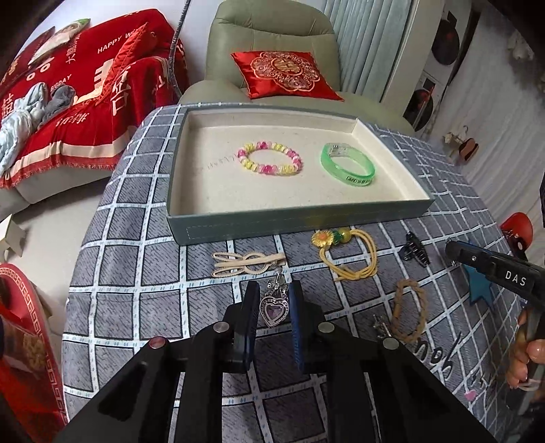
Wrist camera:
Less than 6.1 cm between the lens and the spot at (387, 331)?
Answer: No.
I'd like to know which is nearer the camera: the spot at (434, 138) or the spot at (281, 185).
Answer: The spot at (281, 185).
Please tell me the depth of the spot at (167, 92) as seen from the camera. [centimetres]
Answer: About 54.1 cm.
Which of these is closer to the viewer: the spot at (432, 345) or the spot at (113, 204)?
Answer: The spot at (432, 345).
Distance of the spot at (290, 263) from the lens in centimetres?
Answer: About 16.3 cm.
